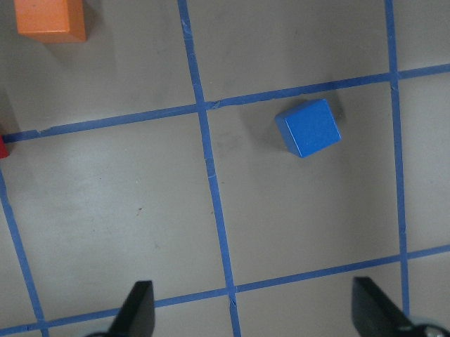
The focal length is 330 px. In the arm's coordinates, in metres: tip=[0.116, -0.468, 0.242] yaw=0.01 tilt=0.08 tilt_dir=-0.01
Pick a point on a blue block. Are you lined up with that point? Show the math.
Blue block: at (308, 129)
Where the gripper would land: (221, 193)
Offset right in the picture ≈ 0.091 m
Offset up in the picture ≈ 0.076 m
Picture right, in the arm's axes = (cos(yaw), sin(yaw)) = (cos(0.01), sin(0.01)) = (1.000, 0.010)
Picture up, in the arm's axes = (-sin(yaw), cos(yaw)) = (-0.010, 1.000)
Move = offset right * picture right + offset up * picture up = 0.091 * (1.000, 0.010) + 0.076 * (-0.010, 1.000) = (0.090, 0.077) m
Target = tip + move = (0.116, -0.468) + (0.090, 0.077) = (0.206, -0.391) m
Length of the move = sqrt(0.090^2 + 0.077^2) = 0.118 m
Lined up (within 0.02 m)? 0.118 >= 0.02, so no
